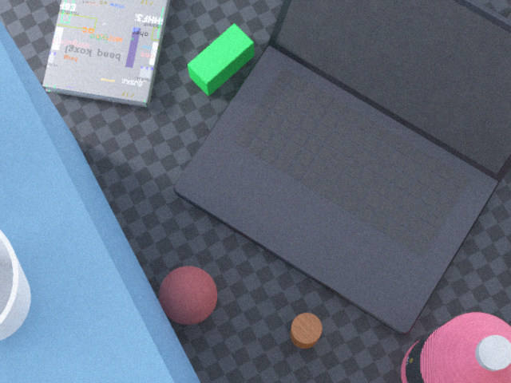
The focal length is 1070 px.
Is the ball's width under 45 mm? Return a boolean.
False

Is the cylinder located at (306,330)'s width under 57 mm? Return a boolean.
True

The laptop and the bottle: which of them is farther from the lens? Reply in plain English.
The laptop lies farther out.

